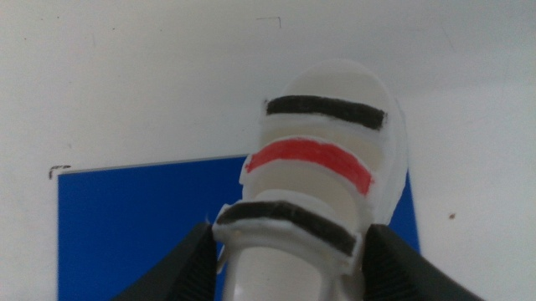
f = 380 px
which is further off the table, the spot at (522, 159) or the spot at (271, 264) It's the spot at (271, 264).
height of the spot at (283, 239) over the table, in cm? Its height is 10.8 cm.
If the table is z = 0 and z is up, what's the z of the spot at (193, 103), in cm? Its height is 0.0 cm.
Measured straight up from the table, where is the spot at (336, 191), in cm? Its height is 10.1 cm.
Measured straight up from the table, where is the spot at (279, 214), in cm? Its height is 11.0 cm.
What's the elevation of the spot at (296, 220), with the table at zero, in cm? Its height is 11.0 cm.
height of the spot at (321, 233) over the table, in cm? It's 10.9 cm up.
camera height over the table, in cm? It's 20.7 cm up.
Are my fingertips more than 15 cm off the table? No
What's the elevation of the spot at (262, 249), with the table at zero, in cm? It's 10.5 cm up.
